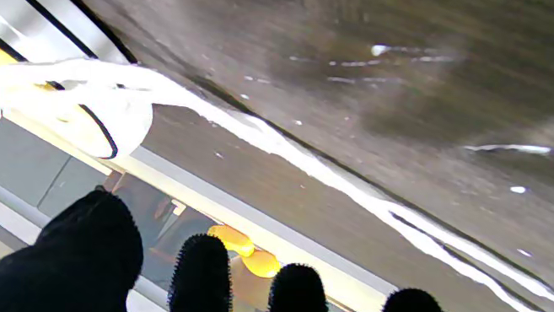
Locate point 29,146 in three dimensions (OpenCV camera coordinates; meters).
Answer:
(-0.331, -0.015, 0.572)

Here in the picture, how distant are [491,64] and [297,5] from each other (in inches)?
1.60

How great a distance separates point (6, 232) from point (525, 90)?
591 mm

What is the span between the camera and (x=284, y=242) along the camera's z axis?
0.483 m

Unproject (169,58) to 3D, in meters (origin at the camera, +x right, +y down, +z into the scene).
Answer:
(-0.045, -0.040, 0.189)

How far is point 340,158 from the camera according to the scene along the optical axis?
207 millimetres

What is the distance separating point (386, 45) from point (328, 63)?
0.022 metres

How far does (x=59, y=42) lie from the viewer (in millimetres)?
171

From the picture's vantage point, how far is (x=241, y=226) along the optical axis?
0.506m

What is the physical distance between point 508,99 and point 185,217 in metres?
0.452

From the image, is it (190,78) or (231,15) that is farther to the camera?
(190,78)

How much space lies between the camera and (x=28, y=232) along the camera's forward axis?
0.531 metres

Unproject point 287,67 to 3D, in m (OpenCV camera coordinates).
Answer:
(0.002, -0.026, 0.143)

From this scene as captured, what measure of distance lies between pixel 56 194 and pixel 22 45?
437 mm

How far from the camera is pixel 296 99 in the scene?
0.535 ft

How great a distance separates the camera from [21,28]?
0.517 feet

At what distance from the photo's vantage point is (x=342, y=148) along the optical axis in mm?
189

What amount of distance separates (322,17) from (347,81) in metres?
0.027

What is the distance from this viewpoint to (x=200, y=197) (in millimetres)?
506
